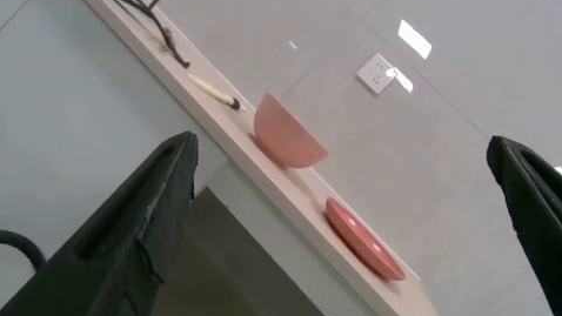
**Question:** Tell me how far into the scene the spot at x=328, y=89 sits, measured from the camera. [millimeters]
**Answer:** 1077 mm from the camera.

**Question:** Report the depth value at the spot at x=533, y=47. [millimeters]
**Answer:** About 967 mm.

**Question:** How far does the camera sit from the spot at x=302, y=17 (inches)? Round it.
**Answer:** 44 in.

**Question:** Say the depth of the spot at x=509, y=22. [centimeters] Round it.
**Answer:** Around 98 cm.

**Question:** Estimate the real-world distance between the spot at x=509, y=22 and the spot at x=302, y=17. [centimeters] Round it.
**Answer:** About 57 cm apart.

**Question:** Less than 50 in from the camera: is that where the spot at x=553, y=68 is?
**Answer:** Yep

